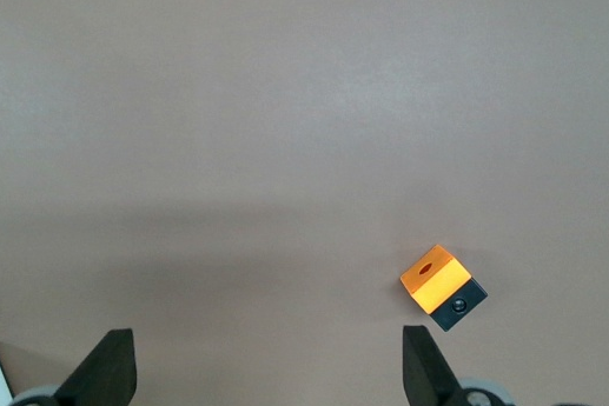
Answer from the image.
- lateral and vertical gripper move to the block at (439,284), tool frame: right 18.6 cm, down 12.7 cm
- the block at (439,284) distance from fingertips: 44.2 cm
